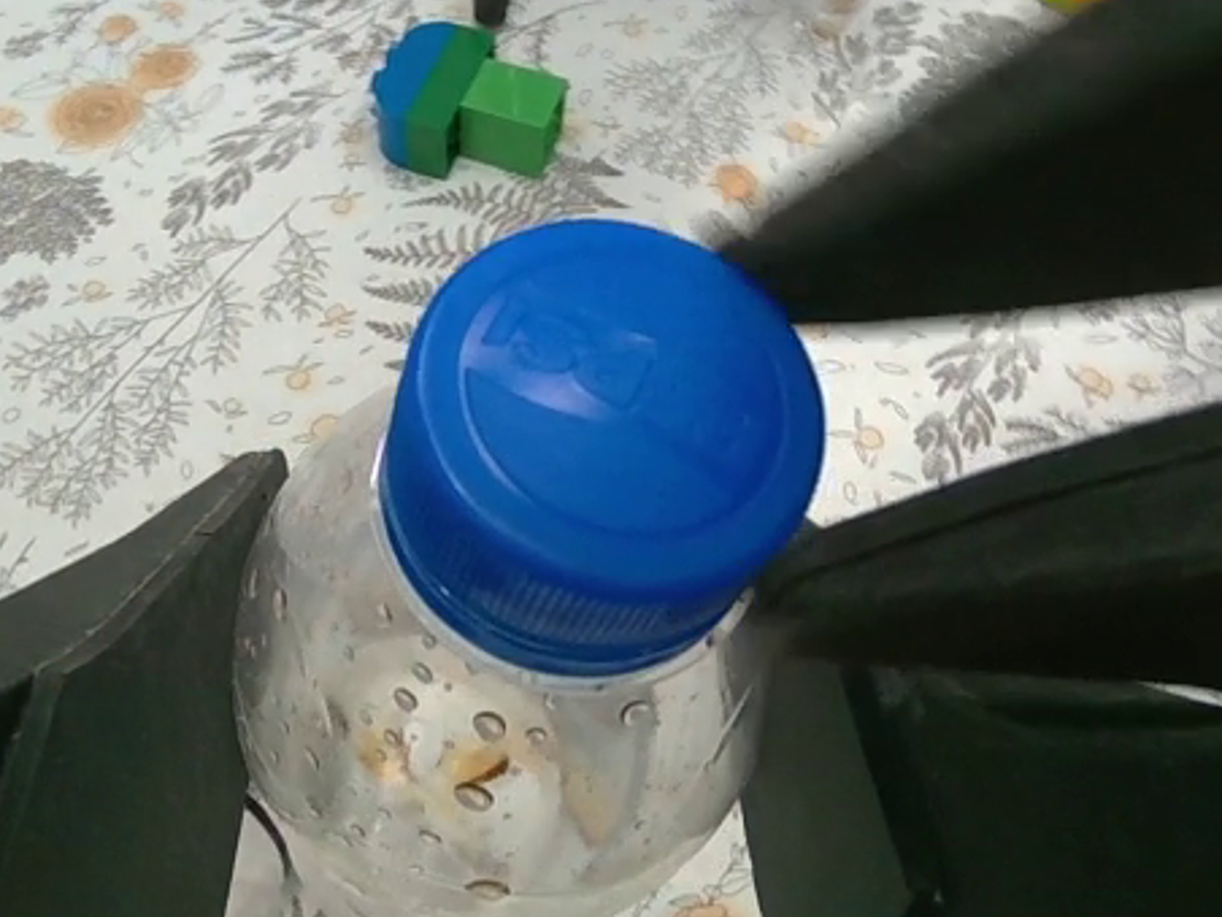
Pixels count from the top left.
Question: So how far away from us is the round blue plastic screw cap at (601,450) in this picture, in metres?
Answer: 0.068 metres

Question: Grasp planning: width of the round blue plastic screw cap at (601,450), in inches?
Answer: 1.1 inches

